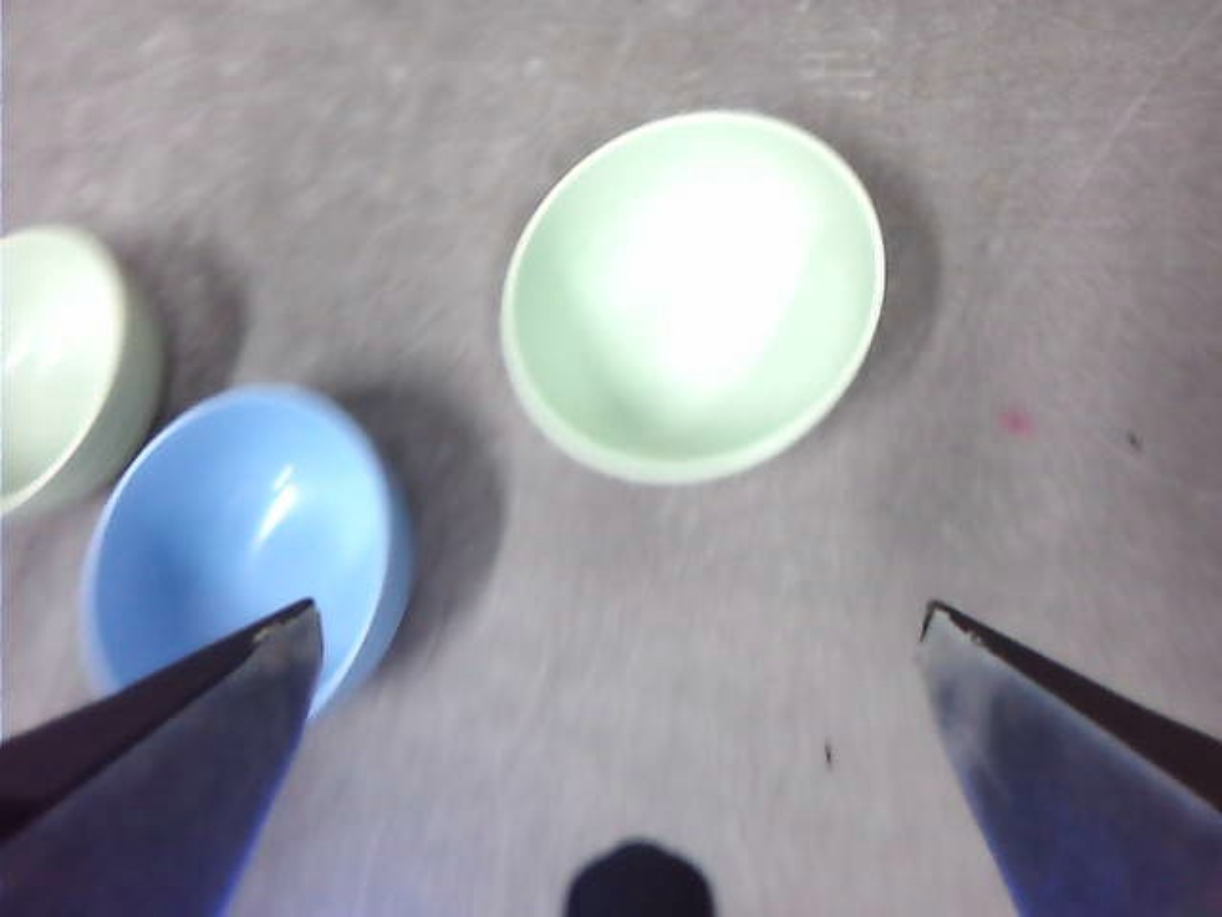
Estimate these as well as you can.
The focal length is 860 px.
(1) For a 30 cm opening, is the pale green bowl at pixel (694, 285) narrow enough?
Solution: Yep.
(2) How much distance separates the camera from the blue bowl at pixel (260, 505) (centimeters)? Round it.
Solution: I'd estimate 39 cm.
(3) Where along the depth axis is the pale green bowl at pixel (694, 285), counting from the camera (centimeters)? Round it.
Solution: Somewhere near 36 cm.
